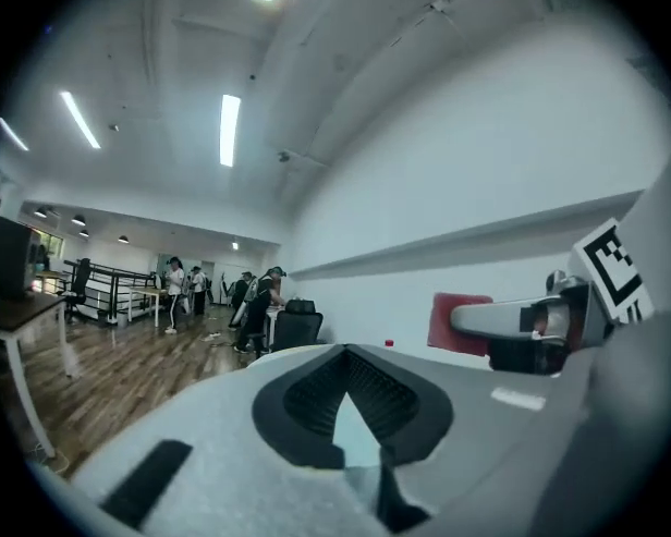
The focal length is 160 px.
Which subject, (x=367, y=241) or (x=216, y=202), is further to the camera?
(x=216, y=202)

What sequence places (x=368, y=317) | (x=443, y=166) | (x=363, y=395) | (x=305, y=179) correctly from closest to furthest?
(x=363, y=395) < (x=443, y=166) < (x=368, y=317) < (x=305, y=179)

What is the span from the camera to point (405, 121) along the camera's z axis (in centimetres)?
114.8

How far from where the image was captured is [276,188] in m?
2.961

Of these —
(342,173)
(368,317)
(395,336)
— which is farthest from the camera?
(342,173)

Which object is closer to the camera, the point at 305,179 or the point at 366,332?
the point at 366,332

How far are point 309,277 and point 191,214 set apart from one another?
8.635ft

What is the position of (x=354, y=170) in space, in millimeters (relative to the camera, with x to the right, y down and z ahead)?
(222, -1159, 1759)

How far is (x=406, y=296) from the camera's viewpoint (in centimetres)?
118.3

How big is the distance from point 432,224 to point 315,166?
2.169 metres

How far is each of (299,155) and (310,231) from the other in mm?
1170

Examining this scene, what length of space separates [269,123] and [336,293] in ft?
7.591

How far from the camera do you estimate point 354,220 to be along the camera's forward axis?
5.433 feet

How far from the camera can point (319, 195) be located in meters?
2.516

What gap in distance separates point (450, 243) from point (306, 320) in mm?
1550

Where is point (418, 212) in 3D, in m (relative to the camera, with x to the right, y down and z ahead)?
(0.578, -0.387, 1.034)

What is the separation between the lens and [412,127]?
1.091 m

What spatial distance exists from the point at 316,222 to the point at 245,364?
2327 millimetres

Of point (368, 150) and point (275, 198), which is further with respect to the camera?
point (275, 198)

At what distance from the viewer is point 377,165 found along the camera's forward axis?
1438mm

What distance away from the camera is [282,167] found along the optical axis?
2.376m

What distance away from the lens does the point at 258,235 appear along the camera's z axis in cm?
320.8

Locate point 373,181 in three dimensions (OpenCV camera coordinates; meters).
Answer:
(0.366, -0.856, 1.475)
